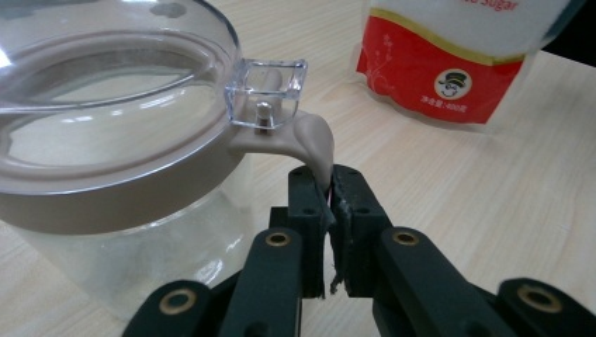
**I'm trying to tell which is farther from the camera, the spot at (329, 49) or the spot at (442, 267).**
The spot at (329, 49)

**Estimate the camera's range to the spot at (398, 259).**
About 6.4 cm

**Is the camera more than 16 cm away from the spot at (408, 91)?**
Yes

**I'd like to know which is nearer the camera: the spot at (253, 38) or the spot at (305, 229).**
The spot at (305, 229)

**Is the spot at (342, 200) nearer than 4 cm to the camera or not?**
No

